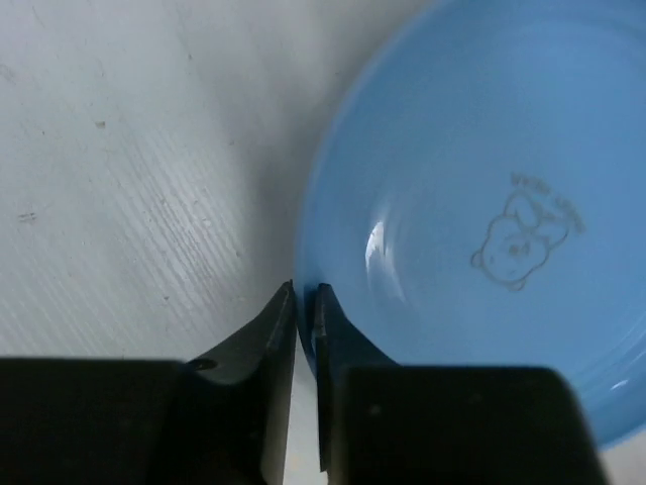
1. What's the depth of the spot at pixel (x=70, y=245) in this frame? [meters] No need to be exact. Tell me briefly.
Close to 0.15 metres.
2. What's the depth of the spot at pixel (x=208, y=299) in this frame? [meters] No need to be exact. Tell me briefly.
Close to 0.16 metres.
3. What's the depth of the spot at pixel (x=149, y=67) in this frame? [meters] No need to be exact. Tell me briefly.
Close to 0.14 metres.
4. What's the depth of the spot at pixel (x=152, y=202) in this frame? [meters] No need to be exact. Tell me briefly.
Close to 0.15 metres.
